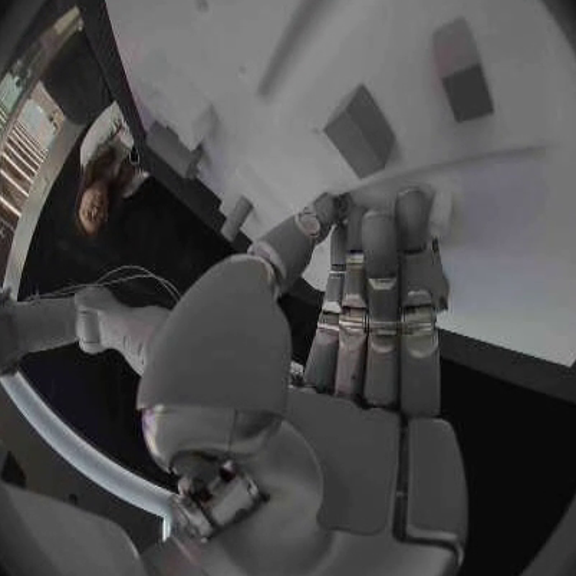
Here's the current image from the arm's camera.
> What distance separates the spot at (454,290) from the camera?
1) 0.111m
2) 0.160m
1)
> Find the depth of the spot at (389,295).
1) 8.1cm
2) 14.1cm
1)
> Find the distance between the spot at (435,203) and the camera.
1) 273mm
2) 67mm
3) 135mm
2)
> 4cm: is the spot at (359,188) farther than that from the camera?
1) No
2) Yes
2)
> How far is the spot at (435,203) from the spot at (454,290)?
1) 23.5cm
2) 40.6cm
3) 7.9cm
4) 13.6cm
3)
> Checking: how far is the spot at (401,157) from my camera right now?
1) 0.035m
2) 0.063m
2)
